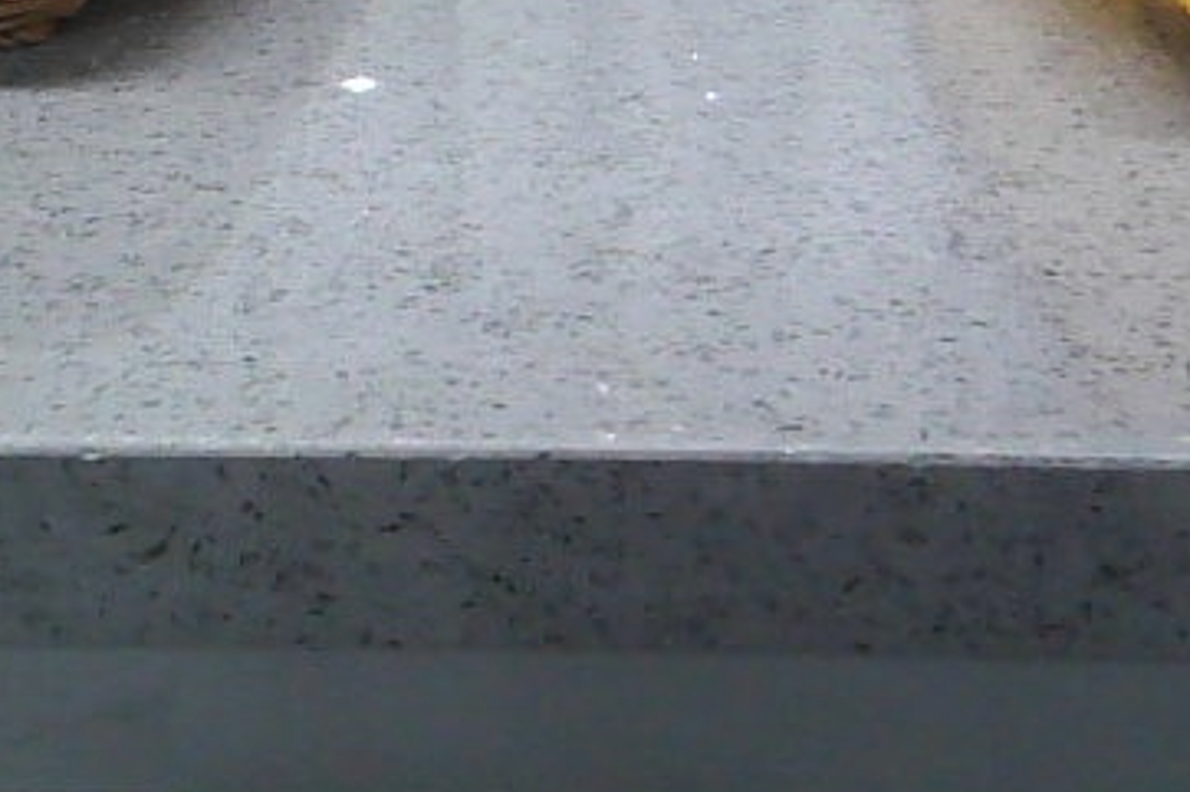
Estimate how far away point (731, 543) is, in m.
0.256
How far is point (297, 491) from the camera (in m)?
0.253
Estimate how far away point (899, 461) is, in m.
0.251
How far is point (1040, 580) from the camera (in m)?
0.257
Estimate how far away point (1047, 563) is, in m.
0.256
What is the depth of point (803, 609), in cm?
26.1
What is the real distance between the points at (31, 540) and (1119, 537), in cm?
17.3
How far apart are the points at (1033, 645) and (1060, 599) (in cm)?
0.9
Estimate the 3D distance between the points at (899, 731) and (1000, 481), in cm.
7.0
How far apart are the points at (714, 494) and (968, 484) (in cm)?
3.9
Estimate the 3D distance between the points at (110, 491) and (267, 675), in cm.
5.7
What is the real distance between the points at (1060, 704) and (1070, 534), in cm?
5.5
